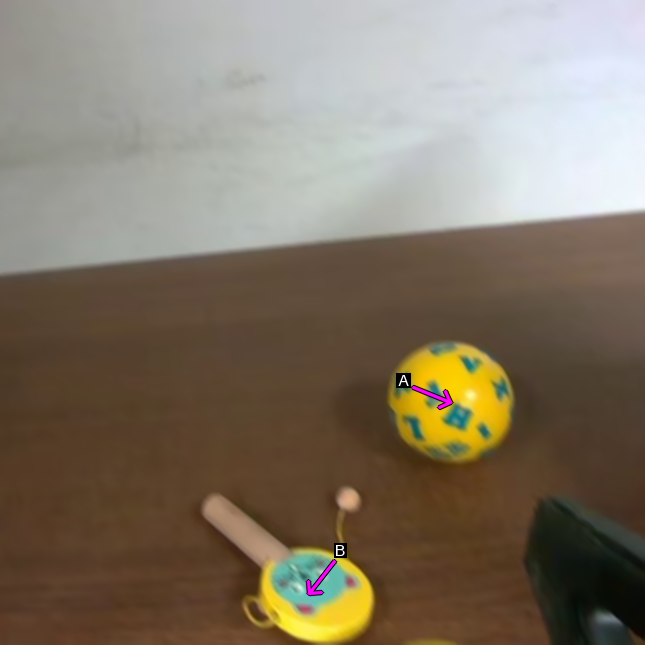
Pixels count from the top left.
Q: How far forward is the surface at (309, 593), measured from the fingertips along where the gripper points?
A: Approximately 10.3 cm.
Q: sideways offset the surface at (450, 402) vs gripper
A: 9.9 cm right.
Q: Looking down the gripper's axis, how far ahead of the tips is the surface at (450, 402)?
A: Approximately 17.9 cm.
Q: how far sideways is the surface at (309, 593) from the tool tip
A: 2.2 cm right.
